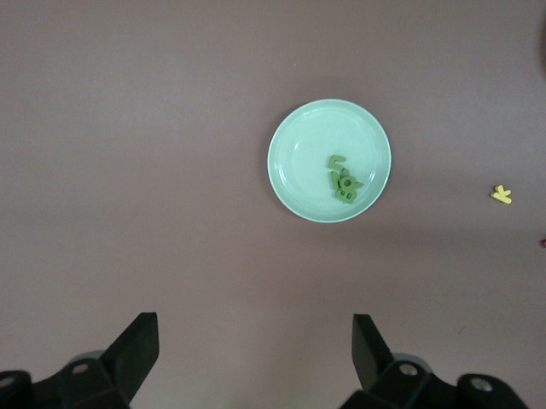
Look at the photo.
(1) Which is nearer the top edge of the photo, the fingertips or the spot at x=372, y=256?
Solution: the spot at x=372, y=256
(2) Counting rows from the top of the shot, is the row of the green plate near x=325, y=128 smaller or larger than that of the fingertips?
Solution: smaller
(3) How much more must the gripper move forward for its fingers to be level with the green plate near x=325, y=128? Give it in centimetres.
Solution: 39.7
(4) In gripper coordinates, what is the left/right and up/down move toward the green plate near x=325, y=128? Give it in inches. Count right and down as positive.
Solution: [3.6, -6.3]
